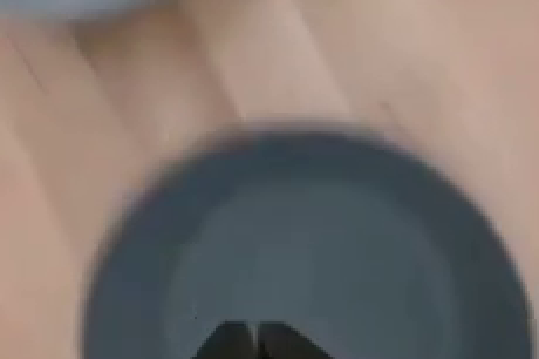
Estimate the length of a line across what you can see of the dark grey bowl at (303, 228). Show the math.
Actual span ≈ 15.9 cm
Edges: (95, 281), (526, 304)
Span in the image = sqrt((526 - 95)^2 + (304 - 281)^2) = 432 px
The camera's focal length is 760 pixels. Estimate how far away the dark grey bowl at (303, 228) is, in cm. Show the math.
Distance from the camera = focal length * actual span / span in the image = 760 * 15.9 / 432 = 28.0 cm
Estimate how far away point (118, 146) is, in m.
0.333
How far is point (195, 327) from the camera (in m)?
0.319
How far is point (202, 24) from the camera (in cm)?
32.4
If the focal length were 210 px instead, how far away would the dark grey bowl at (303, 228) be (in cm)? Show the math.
Distance from the camera = focal length * actual span / span in the image = 210 * 15.9 / 432 = 7.7 cm
